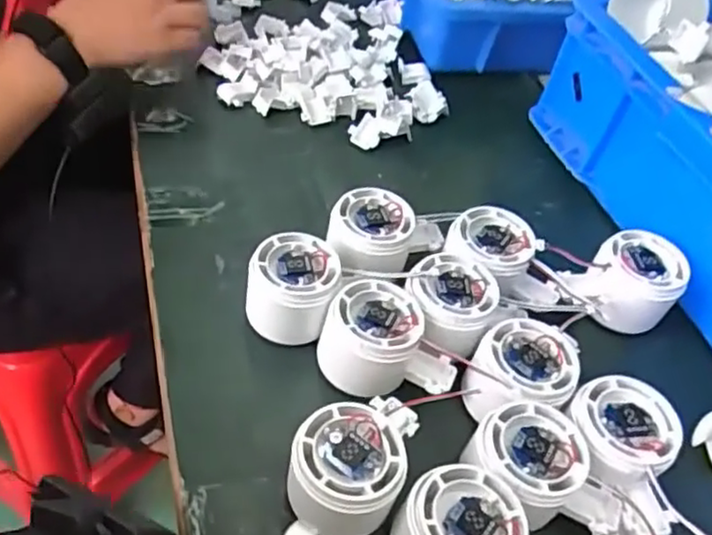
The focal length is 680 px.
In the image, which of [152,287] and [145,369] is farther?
[145,369]

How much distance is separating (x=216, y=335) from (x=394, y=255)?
13.0 centimetres

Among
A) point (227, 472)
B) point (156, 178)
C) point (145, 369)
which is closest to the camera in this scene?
point (227, 472)

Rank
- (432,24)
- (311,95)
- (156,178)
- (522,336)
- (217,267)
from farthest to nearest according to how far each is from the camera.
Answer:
1. (432,24)
2. (311,95)
3. (156,178)
4. (217,267)
5. (522,336)

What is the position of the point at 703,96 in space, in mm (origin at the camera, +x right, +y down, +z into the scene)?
(250, -124, 525)

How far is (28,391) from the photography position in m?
0.754

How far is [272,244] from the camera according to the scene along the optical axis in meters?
0.430

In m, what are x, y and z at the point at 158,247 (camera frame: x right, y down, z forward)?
(-0.141, -0.014, 0.469)

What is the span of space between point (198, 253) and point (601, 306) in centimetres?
27.3

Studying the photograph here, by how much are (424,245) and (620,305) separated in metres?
0.134

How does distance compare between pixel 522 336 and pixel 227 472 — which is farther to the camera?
pixel 522 336

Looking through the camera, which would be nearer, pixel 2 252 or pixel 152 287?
pixel 152 287

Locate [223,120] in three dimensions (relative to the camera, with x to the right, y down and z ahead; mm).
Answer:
(-118, -128, 587)

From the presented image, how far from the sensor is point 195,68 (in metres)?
0.618

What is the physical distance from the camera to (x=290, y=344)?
434mm

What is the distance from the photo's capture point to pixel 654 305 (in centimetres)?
47.4

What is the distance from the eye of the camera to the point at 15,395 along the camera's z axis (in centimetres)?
76.0

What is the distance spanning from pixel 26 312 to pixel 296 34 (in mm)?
379

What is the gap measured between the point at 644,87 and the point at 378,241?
23.5 centimetres

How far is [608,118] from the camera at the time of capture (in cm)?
55.9

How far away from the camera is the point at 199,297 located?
0.448 m

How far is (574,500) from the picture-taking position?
38.1 centimetres

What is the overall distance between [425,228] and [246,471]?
225 millimetres
